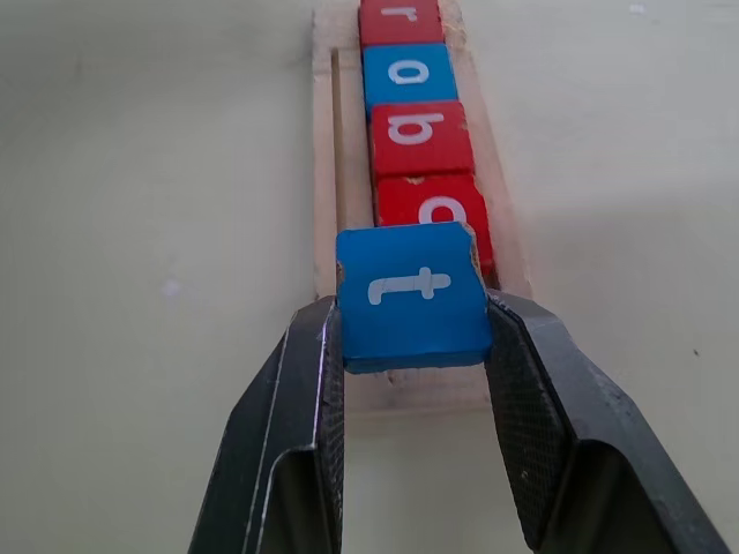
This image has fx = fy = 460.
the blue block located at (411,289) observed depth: 96 mm.
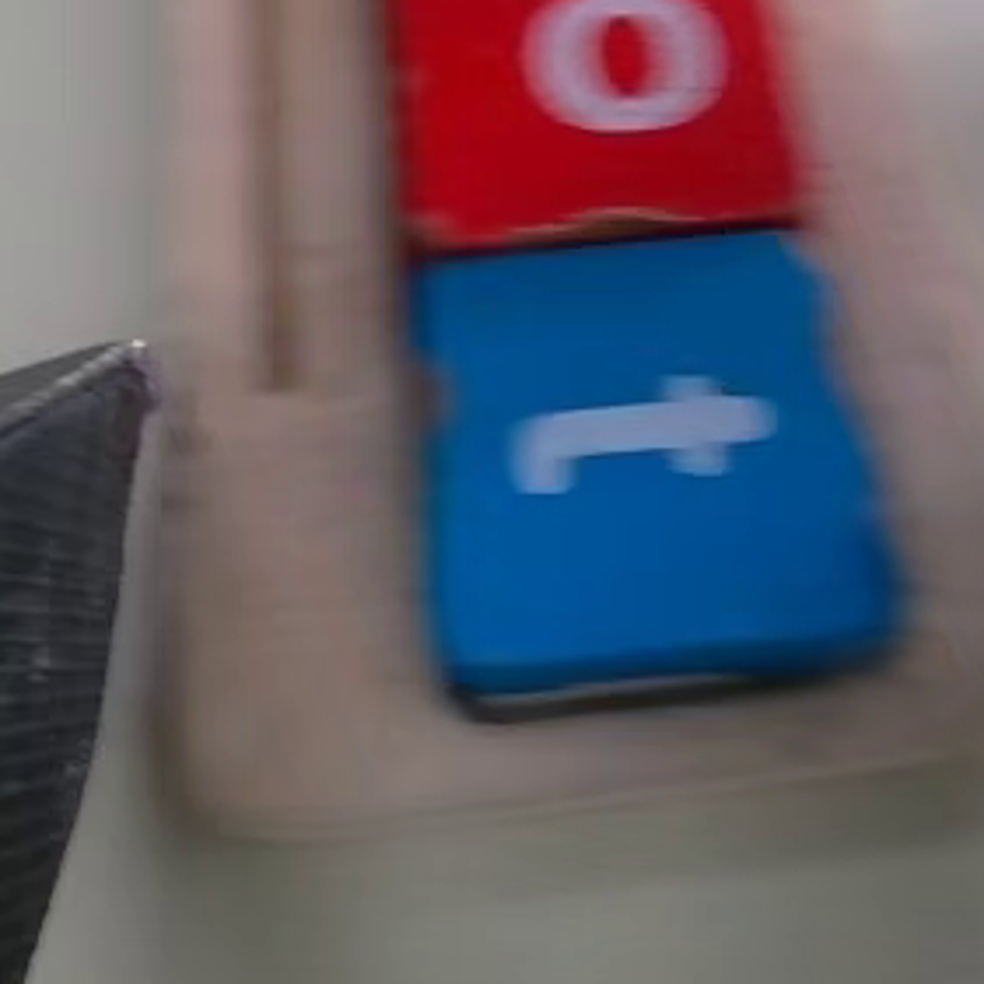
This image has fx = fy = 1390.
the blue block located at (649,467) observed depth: 100 mm.
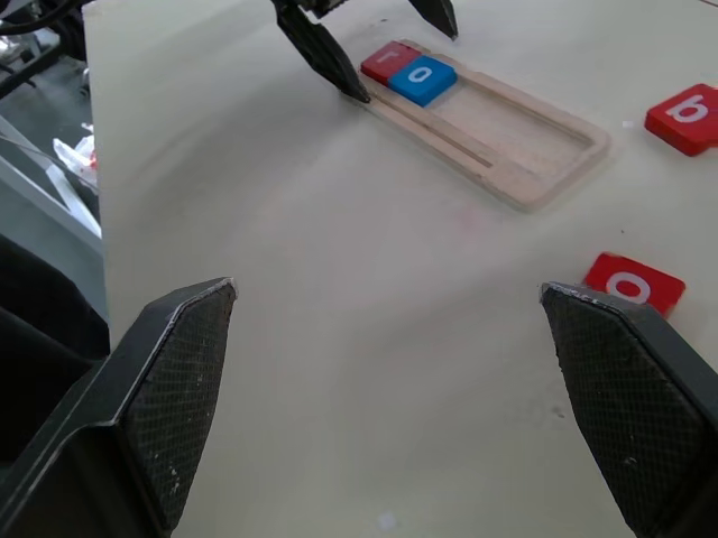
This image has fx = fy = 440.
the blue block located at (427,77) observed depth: 265 mm.
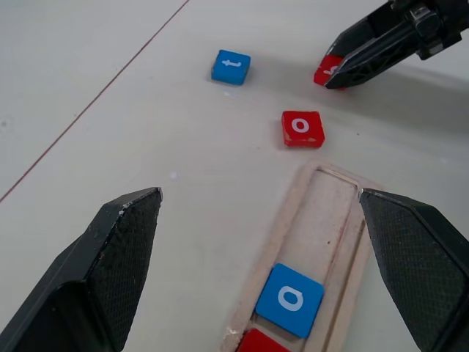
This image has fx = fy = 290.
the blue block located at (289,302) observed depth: 159 mm.
